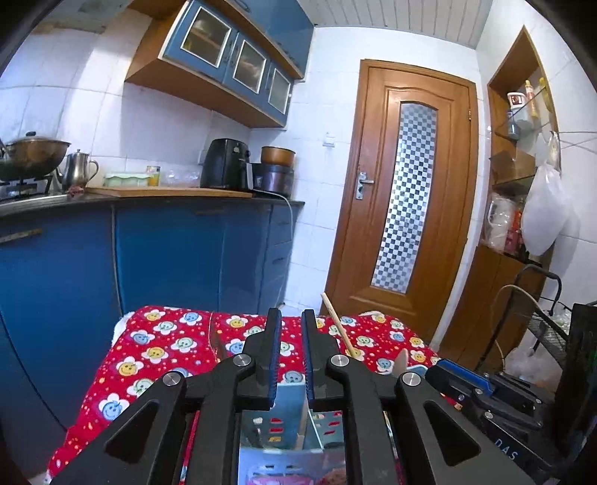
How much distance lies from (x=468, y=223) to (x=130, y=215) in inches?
66.08

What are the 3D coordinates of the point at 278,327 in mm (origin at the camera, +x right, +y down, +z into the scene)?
(-7, 33, 102)

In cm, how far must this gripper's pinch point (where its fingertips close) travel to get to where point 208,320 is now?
31.5

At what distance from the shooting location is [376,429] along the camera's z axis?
0.043 metres

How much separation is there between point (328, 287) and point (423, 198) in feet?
2.892

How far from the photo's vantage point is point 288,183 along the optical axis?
1417mm

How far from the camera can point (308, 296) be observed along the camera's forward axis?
5.473 feet

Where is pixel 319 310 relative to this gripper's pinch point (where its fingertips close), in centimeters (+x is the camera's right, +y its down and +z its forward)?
(19.0, 37.0, 153.0)

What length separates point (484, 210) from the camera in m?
1.031

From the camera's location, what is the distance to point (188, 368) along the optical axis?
0.878ft

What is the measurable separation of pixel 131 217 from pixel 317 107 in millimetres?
1419

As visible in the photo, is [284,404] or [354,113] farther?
[354,113]

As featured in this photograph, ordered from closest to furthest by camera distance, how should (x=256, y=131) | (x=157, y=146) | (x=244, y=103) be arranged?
(x=157, y=146) < (x=244, y=103) < (x=256, y=131)

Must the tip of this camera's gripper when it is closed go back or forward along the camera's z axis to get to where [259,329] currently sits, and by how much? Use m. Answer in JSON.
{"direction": "forward", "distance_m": 0.262}

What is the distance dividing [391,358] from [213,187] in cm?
106.5

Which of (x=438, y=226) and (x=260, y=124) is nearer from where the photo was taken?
(x=438, y=226)

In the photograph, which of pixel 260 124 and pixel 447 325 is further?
pixel 260 124

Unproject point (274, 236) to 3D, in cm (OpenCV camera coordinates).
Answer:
(-10.9, -10.8, 131.9)

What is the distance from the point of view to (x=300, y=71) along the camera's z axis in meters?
1.263

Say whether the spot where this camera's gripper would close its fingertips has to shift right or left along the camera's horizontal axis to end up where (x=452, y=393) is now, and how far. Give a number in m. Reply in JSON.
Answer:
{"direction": "right", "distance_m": 0.110}

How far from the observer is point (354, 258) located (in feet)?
4.876

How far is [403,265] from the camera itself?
4.524 feet

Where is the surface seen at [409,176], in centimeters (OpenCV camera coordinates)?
(72.9, -49.7, 126.3)

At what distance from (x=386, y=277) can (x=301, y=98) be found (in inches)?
55.36

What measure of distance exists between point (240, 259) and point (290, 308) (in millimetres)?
782

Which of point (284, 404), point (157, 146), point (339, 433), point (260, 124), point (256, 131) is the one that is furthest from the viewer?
point (256, 131)

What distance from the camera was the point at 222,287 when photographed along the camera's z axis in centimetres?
97.5
